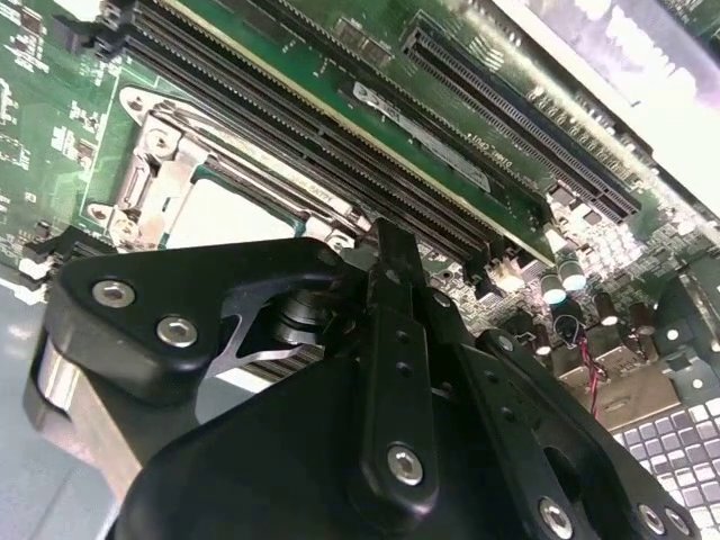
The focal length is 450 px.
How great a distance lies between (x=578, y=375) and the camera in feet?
0.627

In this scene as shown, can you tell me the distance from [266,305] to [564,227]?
11.1 cm

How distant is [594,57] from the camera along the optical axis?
0.056 m

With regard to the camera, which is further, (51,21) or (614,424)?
(614,424)

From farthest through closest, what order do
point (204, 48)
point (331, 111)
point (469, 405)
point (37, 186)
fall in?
point (37, 186) > point (204, 48) > point (331, 111) > point (469, 405)

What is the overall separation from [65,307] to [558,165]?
0.128 m

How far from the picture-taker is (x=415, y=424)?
7.0cm

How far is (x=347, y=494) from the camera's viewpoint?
0.062m

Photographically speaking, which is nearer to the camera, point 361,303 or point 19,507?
point 361,303

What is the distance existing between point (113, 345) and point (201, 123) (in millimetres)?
98

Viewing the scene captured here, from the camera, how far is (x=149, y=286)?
0.076 meters

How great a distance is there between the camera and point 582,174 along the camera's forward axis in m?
0.133

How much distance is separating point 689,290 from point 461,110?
0.359 feet

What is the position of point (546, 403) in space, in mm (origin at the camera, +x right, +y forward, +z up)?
(42, 99, -30)

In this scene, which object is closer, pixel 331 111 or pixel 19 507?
pixel 331 111

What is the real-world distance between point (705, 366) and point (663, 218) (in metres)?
0.057

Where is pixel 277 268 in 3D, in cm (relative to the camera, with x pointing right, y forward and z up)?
(-1.8, 9.9, 0.0)

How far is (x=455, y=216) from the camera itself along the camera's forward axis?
15.6 cm

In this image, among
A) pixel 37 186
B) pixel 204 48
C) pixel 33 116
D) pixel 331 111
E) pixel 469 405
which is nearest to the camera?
pixel 469 405

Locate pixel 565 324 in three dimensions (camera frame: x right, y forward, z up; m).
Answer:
(0.082, 0.176, -0.023)

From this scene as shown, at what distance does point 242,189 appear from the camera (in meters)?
0.157

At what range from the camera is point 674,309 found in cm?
17.2

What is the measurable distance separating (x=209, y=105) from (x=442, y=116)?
0.073 meters
